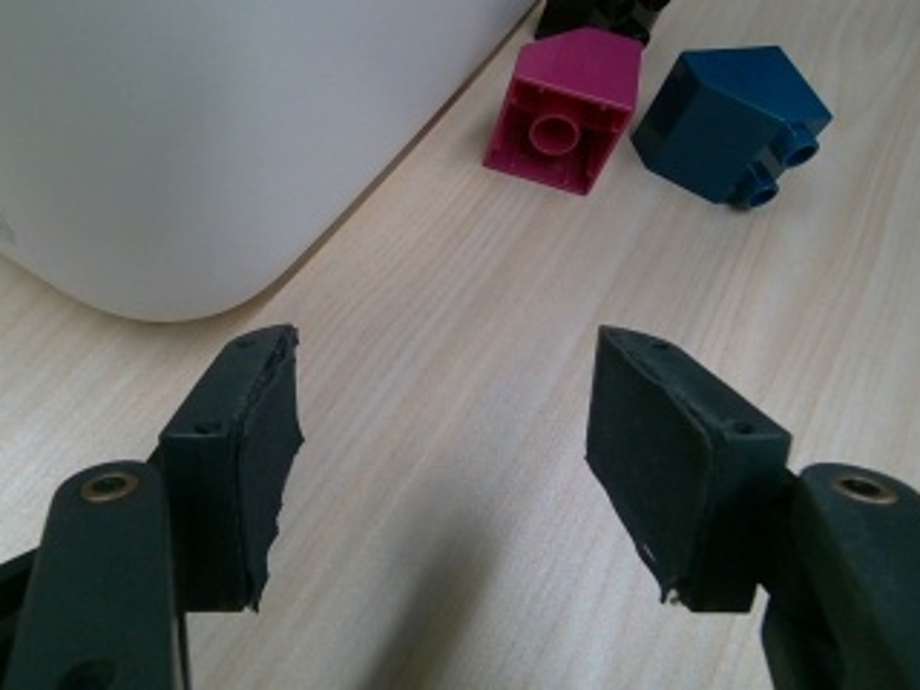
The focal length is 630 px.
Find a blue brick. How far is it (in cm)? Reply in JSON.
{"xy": [734, 119], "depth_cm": 16.6}
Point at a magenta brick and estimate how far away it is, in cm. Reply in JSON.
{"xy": [562, 113], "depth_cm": 16.0}
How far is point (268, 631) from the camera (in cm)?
11.8
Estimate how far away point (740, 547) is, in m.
0.06
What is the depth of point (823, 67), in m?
0.23
